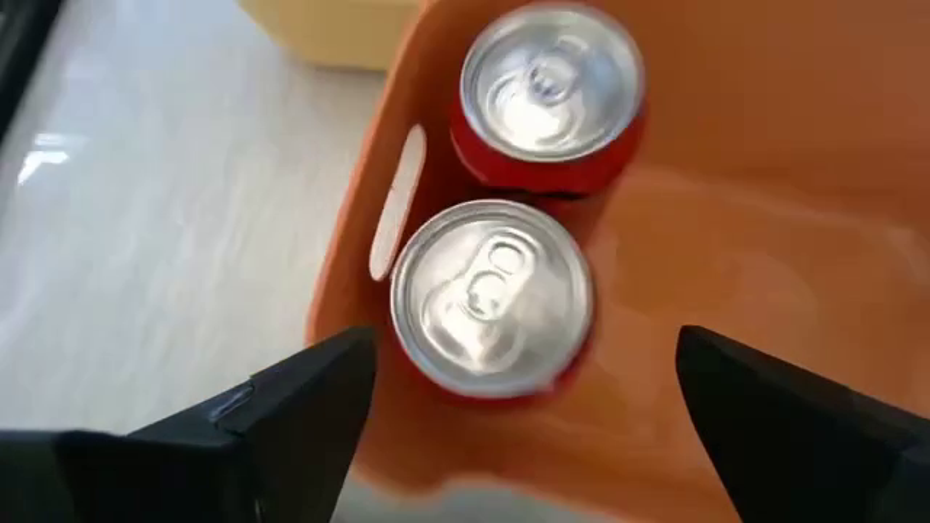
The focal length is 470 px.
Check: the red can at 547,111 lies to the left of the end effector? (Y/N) N.
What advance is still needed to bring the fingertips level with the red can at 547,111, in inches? 2.2 in.
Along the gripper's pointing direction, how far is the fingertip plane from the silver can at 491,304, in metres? 0.022 m.
